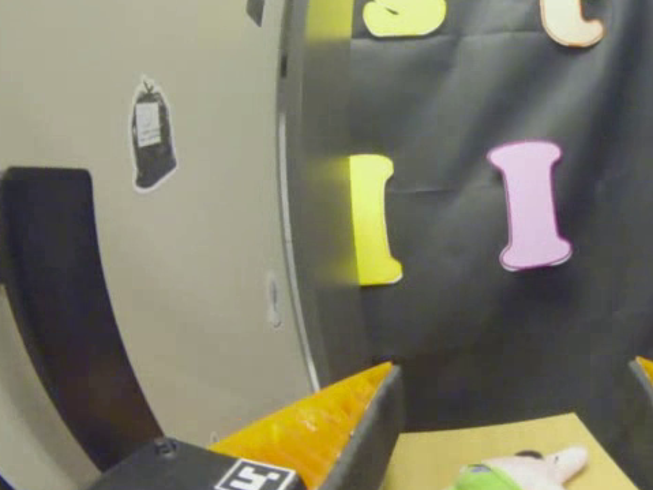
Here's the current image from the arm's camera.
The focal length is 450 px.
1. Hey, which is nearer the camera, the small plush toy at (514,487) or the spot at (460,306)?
the small plush toy at (514,487)
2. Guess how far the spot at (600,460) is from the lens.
56.6 cm
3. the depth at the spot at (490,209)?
87.2 cm
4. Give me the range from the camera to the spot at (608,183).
80.7 cm
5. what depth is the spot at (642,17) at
72.1 cm
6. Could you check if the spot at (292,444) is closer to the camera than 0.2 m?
yes
